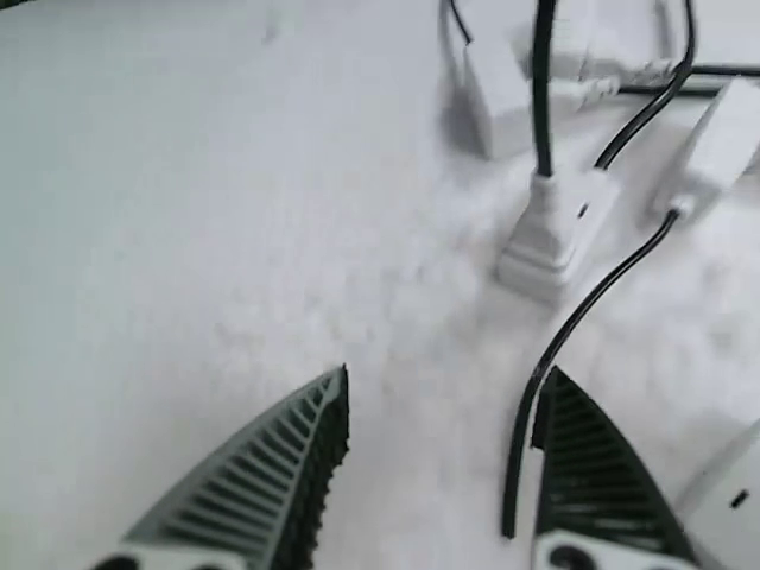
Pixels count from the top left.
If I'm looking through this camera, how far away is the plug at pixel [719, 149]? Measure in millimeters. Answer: 192 mm.
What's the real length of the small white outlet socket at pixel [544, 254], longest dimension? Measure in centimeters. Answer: 5.3 cm.
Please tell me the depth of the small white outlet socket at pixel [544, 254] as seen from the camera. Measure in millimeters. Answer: 193 mm.
